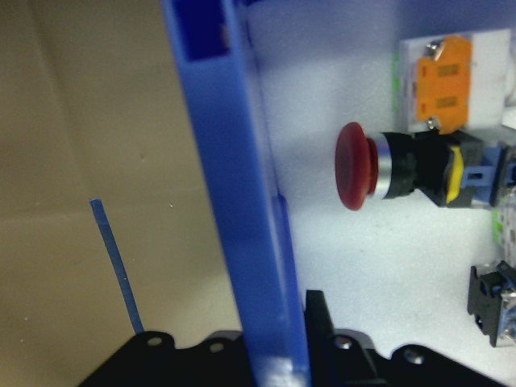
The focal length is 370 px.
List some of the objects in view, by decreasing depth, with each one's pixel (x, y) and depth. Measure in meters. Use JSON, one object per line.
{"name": "blue tape strip", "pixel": [100, 216], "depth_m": 0.312}
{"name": "orange electrical component", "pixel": [443, 77], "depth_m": 0.179}

